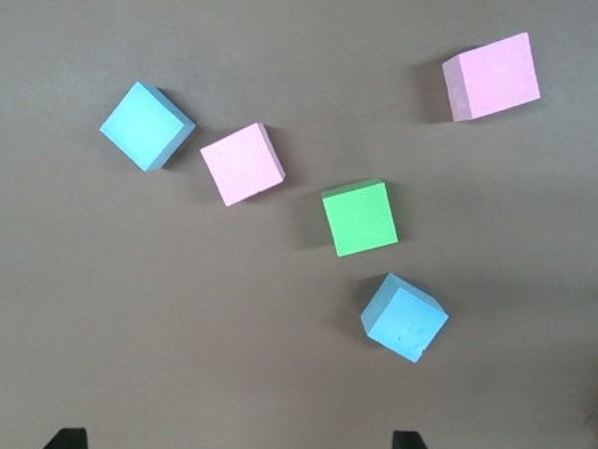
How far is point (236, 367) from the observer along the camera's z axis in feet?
1.964

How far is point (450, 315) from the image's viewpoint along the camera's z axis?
0.586 meters

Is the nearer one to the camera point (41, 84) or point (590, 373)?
point (41, 84)

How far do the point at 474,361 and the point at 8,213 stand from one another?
56.0cm

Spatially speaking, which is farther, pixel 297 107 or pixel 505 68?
pixel 297 107

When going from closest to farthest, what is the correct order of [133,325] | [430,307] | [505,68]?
[505,68], [430,307], [133,325]

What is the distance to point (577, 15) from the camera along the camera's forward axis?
53.3cm

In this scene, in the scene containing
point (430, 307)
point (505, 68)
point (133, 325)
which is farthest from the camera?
point (133, 325)

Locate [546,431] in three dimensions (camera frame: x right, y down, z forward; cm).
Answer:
(29.5, 24.6, 60.9)

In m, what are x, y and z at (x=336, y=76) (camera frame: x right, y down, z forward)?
(0.037, -0.150, 0.544)

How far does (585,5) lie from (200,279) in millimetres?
479

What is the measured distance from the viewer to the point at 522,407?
0.605 m

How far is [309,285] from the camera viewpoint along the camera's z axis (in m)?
0.582

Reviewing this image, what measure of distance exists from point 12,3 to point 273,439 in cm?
56.4

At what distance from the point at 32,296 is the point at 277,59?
38.8 centimetres

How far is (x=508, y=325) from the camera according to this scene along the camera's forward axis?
1.928ft

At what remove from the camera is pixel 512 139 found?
554 millimetres

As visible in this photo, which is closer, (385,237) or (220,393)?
(385,237)

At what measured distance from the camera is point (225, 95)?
54.7 centimetres

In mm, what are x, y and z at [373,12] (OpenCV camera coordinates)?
(73, -209, 534)

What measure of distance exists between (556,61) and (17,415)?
73.4cm

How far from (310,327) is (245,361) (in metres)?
0.089

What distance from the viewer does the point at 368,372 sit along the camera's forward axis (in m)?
0.599
